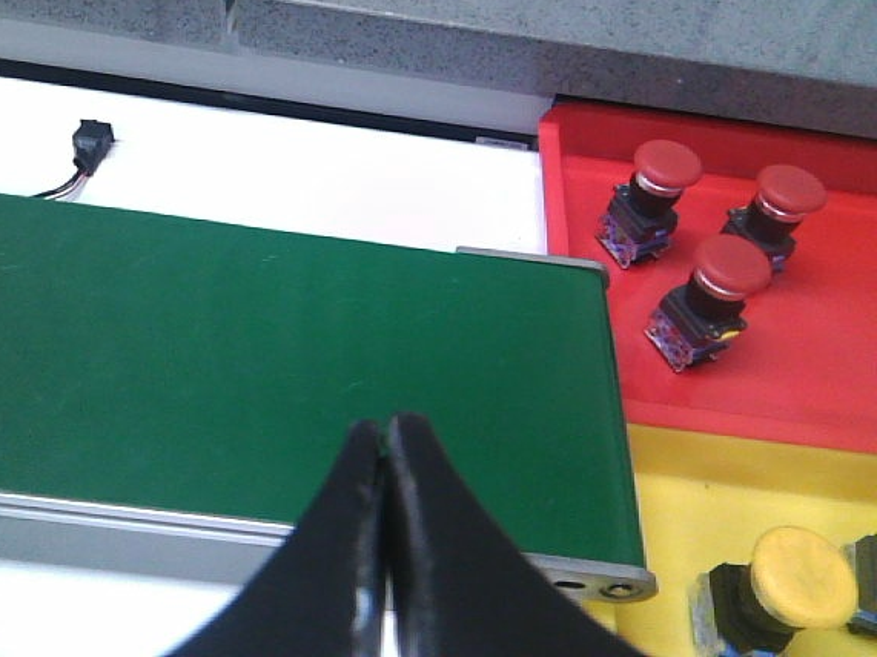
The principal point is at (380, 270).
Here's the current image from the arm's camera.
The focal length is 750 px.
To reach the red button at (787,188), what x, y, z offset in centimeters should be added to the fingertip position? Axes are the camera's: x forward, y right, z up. (30.6, 22.2, 7.8)
